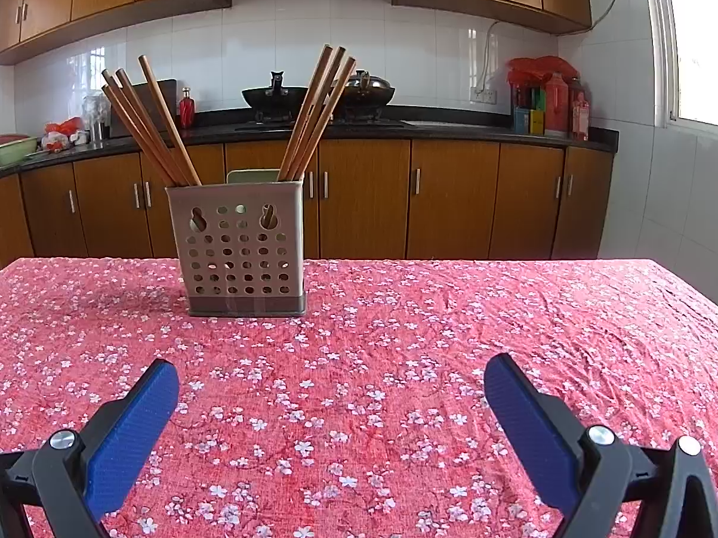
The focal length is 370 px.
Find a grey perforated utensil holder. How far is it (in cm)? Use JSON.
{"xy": [242, 252], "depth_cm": 35.9}
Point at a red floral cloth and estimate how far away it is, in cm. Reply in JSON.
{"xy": [334, 481], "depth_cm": 20.0}
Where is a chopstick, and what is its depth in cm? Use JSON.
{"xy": [191, 177], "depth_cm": 32.1}
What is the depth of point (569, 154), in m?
1.485
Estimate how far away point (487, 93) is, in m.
1.920
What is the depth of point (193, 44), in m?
1.723
